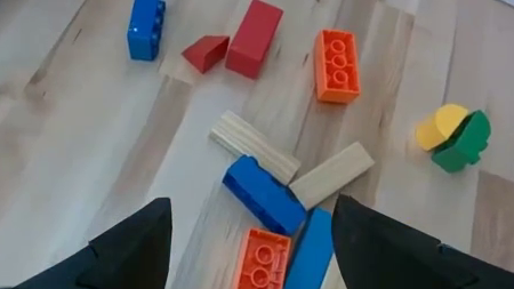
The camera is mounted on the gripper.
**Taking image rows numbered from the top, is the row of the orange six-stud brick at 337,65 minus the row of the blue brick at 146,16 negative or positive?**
positive

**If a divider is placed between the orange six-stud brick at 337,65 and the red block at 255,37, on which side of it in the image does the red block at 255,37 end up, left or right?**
left

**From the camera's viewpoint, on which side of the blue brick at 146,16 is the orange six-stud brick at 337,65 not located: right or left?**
left

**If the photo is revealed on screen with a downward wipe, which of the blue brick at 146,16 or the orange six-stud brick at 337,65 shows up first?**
the blue brick

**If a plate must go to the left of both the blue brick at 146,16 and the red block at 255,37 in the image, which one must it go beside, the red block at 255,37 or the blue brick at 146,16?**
the blue brick

